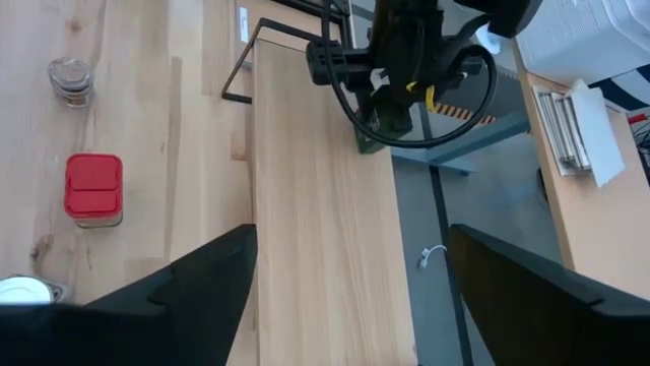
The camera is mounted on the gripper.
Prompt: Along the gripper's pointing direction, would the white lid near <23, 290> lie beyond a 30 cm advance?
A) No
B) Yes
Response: A

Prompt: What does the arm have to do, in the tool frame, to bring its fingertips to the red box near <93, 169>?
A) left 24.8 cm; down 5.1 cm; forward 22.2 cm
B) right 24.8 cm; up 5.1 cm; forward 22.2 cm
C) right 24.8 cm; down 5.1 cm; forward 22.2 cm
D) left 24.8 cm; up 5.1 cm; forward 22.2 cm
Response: A

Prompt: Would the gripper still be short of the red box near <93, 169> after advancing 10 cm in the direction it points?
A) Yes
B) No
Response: A

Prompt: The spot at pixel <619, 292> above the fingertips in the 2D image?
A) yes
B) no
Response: B

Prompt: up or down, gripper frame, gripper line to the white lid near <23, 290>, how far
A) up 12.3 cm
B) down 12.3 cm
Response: B

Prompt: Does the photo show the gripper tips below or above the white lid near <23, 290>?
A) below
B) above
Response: B

